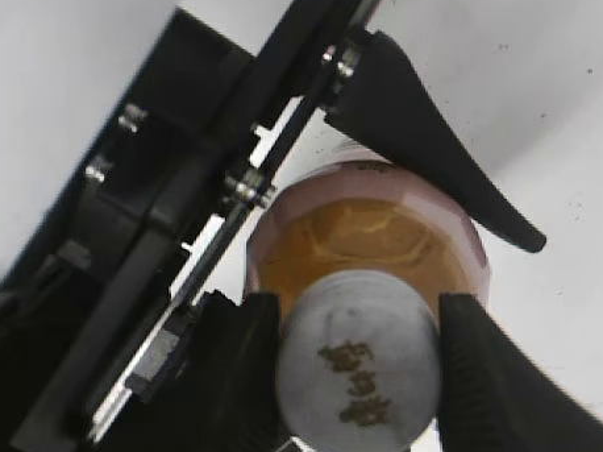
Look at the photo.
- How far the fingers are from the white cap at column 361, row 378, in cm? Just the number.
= 1.8
